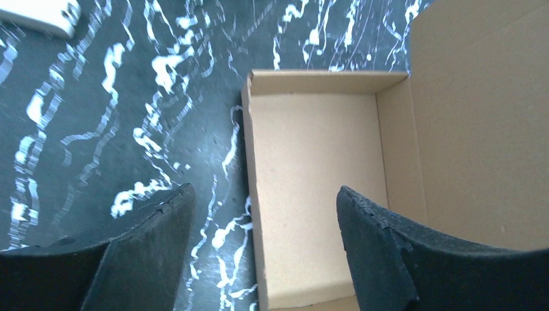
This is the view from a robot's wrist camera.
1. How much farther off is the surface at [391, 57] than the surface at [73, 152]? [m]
Approx. 0.102 meters
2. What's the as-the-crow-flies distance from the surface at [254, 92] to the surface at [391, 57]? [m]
Approx. 0.205 meters
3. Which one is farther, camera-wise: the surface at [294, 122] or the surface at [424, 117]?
The surface at [294, 122]
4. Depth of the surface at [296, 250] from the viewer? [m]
Approx. 0.325 meters
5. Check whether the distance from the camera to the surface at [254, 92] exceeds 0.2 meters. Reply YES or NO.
YES
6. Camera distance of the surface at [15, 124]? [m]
Approx. 0.269 meters
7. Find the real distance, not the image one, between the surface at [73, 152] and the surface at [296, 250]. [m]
Approx. 0.259 meters
